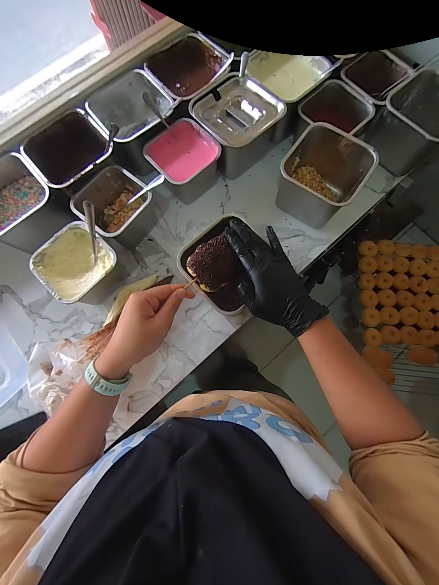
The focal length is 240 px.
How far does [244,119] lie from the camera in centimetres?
45.5

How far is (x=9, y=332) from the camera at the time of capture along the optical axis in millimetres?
473

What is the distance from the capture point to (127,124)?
0.555 m

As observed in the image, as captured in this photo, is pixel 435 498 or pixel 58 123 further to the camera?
pixel 58 123

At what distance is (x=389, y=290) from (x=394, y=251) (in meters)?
0.171

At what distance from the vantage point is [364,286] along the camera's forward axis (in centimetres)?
101.3

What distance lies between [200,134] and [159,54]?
0.645 feet

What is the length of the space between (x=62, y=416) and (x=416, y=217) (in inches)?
66.64

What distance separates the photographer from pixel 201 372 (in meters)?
1.254

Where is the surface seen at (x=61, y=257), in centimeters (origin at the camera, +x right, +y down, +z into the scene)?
(-28.7, -6.3, 44.3)

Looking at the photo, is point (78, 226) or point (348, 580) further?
point (78, 226)

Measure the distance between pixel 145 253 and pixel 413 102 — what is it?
0.642 metres

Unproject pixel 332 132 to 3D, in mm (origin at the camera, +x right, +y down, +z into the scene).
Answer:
(203, -288, 439)

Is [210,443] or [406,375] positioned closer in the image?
[210,443]

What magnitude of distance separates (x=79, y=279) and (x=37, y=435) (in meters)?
0.254

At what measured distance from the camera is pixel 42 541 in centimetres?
16.5

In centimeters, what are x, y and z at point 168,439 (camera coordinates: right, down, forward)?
(-4.4, 12.9, 21.4)

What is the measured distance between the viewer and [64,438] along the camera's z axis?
269 mm

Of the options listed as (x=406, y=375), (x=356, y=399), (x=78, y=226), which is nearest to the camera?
(x=356, y=399)

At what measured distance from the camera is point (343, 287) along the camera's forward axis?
1.362 m

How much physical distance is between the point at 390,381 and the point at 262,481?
1002 mm

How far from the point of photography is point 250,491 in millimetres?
163

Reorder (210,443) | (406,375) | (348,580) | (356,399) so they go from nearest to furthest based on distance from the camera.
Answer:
(348,580) < (210,443) < (356,399) < (406,375)
